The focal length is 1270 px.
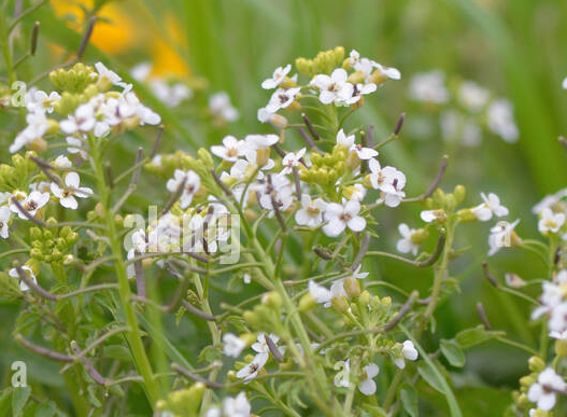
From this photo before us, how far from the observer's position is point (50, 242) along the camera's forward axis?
4.90 feet

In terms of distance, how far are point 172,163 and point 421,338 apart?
0.42 m

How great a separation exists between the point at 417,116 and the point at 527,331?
0.93m

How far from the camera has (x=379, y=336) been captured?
151cm

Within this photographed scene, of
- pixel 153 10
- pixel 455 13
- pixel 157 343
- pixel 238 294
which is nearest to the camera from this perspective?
pixel 157 343

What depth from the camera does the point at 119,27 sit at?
236 centimetres

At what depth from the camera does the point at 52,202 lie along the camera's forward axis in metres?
1.54

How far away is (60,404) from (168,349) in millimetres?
396

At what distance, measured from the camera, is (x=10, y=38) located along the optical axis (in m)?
1.73

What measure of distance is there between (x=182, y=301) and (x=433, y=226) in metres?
0.34

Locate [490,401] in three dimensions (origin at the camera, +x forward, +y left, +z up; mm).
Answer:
(1868, -301, -282)

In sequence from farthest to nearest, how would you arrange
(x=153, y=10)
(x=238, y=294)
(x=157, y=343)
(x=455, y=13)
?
(x=455, y=13)
(x=153, y=10)
(x=238, y=294)
(x=157, y=343)

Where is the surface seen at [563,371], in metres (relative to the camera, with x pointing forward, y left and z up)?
(1.71, -0.37, -0.22)

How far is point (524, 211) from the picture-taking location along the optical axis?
2564 mm

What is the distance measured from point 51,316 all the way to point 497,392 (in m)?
0.68

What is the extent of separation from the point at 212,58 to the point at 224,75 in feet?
0.19

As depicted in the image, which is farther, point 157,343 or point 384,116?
point 384,116

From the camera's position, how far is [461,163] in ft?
8.77

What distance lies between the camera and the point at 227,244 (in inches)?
58.9

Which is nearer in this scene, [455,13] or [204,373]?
[204,373]

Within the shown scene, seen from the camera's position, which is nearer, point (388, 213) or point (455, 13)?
point (388, 213)

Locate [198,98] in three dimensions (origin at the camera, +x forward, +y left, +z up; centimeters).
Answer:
(210, 14, 18)

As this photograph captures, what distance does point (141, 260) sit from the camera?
56.7 inches
